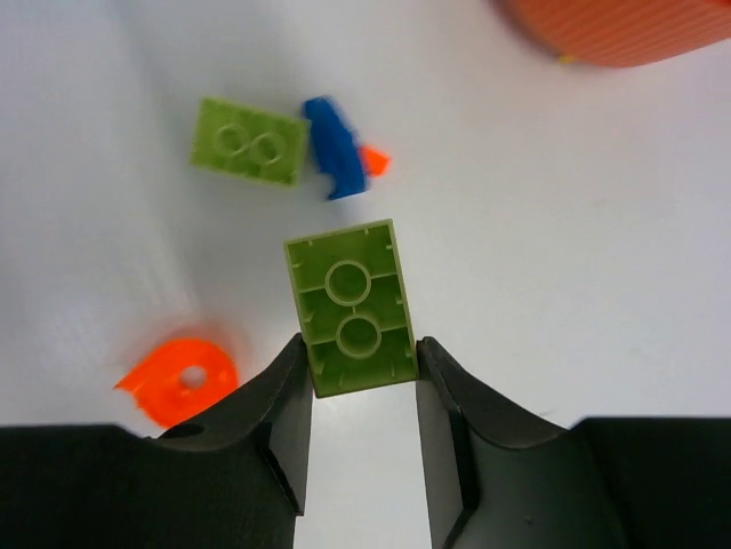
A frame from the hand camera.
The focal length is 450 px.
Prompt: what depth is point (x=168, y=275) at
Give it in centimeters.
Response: Roughly 22.1 cm

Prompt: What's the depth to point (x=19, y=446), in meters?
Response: Roughly 0.033 m

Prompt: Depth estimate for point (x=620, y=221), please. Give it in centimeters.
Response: Roughly 27.3 cm

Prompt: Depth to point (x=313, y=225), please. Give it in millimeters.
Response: Roughly 233 mm

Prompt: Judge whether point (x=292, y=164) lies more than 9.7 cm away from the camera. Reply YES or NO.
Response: YES

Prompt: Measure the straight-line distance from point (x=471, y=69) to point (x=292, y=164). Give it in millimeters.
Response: Roughly 112 mm

